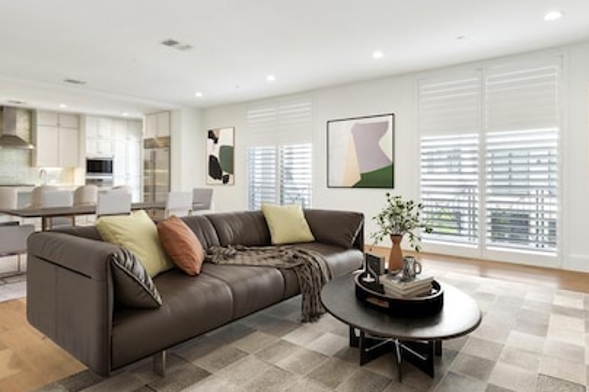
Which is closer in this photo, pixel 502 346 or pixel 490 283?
pixel 502 346

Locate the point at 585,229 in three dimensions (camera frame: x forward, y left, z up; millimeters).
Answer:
(4706, -3188, -357)

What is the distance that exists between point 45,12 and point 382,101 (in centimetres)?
453

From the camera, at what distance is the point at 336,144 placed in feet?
21.3

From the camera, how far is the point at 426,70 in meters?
5.59

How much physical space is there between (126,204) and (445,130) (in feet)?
14.1

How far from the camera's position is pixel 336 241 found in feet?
12.4

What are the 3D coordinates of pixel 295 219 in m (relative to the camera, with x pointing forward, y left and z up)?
(3.83, 0.02, -0.22)

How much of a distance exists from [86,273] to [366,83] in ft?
17.4

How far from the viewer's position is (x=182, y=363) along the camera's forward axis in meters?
2.23

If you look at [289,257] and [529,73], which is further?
[529,73]

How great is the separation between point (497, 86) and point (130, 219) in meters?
4.70

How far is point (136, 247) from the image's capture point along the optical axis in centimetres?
240

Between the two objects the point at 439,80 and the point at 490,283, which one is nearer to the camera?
the point at 490,283

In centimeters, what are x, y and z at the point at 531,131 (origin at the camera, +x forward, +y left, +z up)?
(492, -278, 78)

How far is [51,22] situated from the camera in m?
3.41

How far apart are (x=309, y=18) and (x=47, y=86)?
476 centimetres

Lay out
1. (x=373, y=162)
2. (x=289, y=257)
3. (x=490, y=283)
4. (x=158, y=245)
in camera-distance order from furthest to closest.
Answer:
1. (x=373, y=162)
2. (x=490, y=283)
3. (x=289, y=257)
4. (x=158, y=245)

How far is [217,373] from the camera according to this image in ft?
7.04

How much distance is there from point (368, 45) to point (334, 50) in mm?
385

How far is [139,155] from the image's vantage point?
10045mm

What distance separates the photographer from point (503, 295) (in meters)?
3.77

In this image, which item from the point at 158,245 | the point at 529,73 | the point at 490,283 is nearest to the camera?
the point at 158,245
